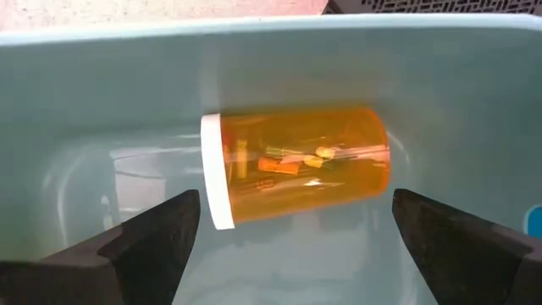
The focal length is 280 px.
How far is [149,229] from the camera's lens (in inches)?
2.86

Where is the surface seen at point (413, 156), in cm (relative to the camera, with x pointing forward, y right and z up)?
(13.1, 6.7, -0.1)

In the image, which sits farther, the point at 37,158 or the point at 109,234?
the point at 37,158

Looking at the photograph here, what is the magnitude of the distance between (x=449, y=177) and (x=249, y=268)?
0.100m

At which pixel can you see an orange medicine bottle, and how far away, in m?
(295,165), 0.101 m

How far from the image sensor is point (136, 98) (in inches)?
3.32

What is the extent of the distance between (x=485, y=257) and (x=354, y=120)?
0.199 feet

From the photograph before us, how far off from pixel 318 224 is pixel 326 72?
0.271ft

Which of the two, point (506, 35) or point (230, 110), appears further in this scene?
point (230, 110)

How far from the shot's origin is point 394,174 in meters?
0.134

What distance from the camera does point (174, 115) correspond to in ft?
0.341

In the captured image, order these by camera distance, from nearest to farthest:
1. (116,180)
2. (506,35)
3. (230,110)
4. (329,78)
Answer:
(506,35) → (329,78) → (230,110) → (116,180)

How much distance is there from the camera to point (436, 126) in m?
0.110

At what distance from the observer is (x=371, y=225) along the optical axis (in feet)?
0.448

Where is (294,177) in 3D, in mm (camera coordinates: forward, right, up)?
(102, 8, -8)

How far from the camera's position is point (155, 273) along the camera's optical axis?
7.5cm

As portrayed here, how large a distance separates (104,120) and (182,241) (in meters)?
0.054

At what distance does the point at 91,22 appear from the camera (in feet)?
0.415
